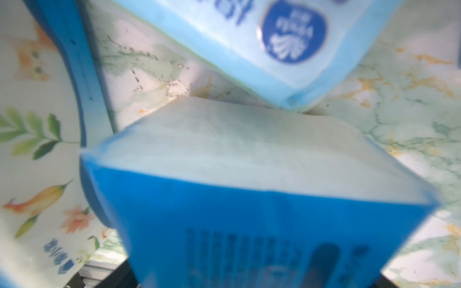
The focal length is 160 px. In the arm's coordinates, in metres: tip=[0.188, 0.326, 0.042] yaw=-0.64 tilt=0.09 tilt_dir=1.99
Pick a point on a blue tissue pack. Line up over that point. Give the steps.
Blue tissue pack: pixel (248, 42)
Where the gripper would land: (243, 193)
Error right in the picture ≈ 0.002 m
Error up in the picture ≈ 0.089 m
Picture right, in the arm's axes = (cos(yaw), sin(yaw)) = (cos(-0.64), sin(-0.64)) = (0.802, -0.597)
Picture up, in the arm's axes = (-sin(yaw), cos(yaw)) = (0.597, 0.802)
Move = error right × picture right + error up × picture up = 0.002 × (0.802, -0.597) + 0.089 × (0.597, 0.802) = (0.055, 0.070) m
New position = tip + move = (0.188, 0.326) + (0.055, 0.070) = (0.243, 0.396) m
Distance to move = √(0.055² + 0.070²) = 0.089 m
Lined up before moving (within 0.02 m)? 0.089 ≥ 0.02, so no
